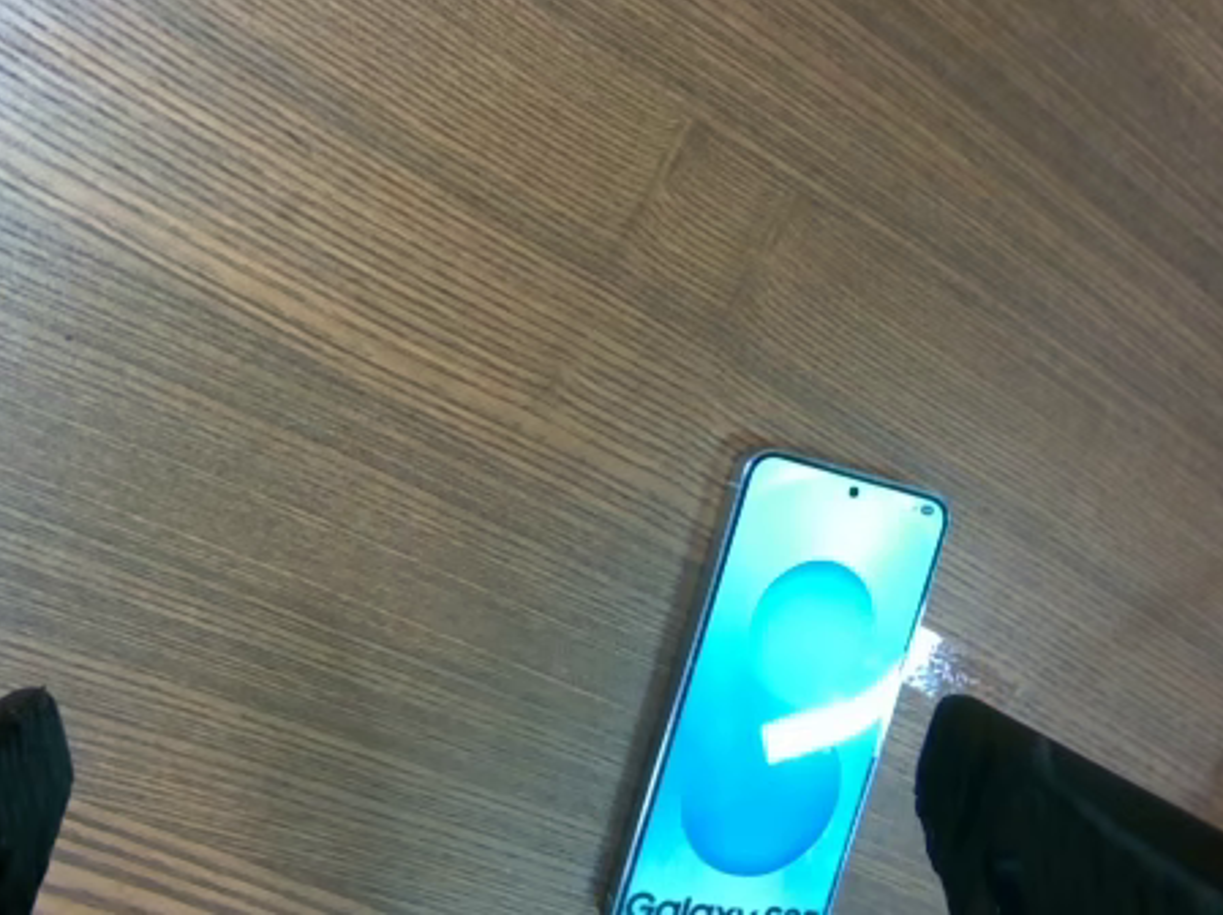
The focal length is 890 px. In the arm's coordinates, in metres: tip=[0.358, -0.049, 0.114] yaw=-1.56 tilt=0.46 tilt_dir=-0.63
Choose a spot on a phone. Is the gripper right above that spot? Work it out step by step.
Phone: at (788, 687)
Going straight down, the gripper lands at: (357, 515)
Offset right in the image: about 0.119 m
Offset up in the image: about -0.054 m
Image right, in the arm's axes = (cos(yaw), sin(yaw)) = (cos(-1.56), sin(-1.56)) = (0.011, -1.000)
Image up, in the arm's axes = (-sin(yaw), cos(yaw)) = (1.000, 0.011)
Move = offset right * image right + offset up * image up = 0.119 * (0.011, -1.000) + (-0.054) * (1.000, 0.011) = (-0.053, -0.120) m
Goal = tip + move = (0.358, -0.049) + (-0.053, -0.120) = (0.305, -0.169) m
Distance to move = sqrt((-0.053)^2 + (-0.120)^2) = 0.131 m
Lined up (within 0.02 m)? 0.131 >= 0.02, so no
